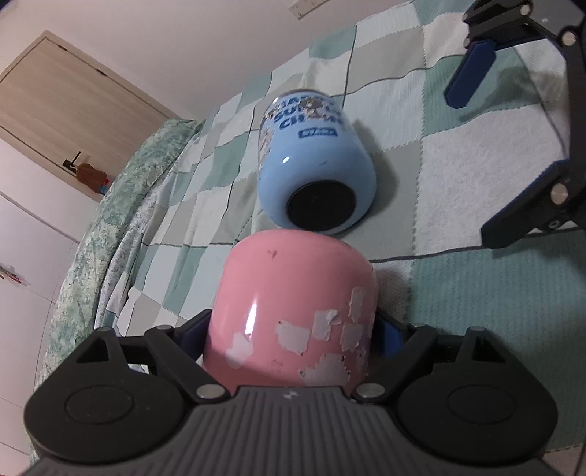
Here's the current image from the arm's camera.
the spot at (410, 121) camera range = 192 millimeters
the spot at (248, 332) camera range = 102 millimeters
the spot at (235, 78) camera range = 1518 millimeters
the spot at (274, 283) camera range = 106 millimeters
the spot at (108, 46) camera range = 1260 millimeters
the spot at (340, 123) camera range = 171 millimeters
